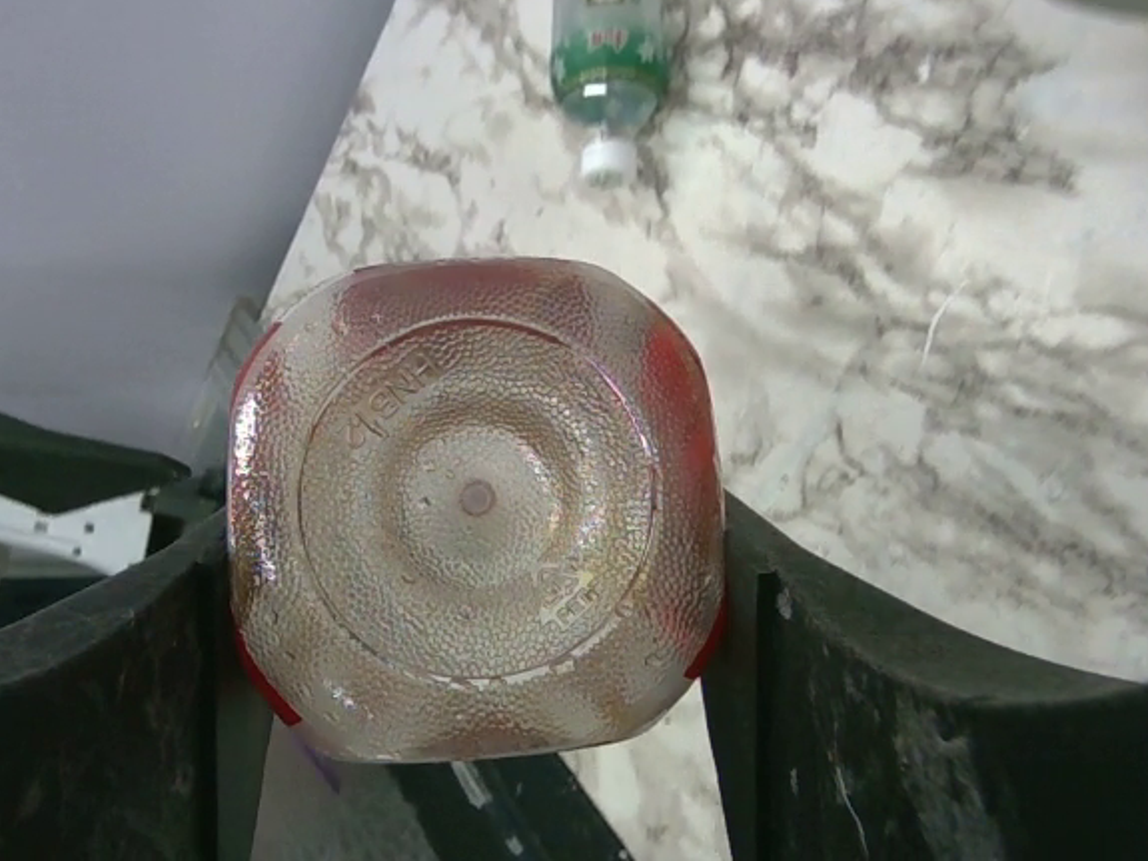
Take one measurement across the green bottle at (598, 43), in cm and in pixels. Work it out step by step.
Actual size ≈ 5.9 cm
Endpoints: (554, 43), (663, 43)
Size in the image = 663 - 554 = 109 px
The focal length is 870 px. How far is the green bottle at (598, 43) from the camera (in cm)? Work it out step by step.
Distance from the camera = focal length * actual size / size in the image = 870 * 5.9 / 109 = 47.1 cm
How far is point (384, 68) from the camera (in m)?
0.712
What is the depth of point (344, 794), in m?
0.627
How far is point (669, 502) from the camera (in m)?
0.109
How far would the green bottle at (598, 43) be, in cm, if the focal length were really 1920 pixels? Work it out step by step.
Distance from the camera = focal length * actual size / size in the image = 1920 * 5.9 / 109 = 103.9 cm
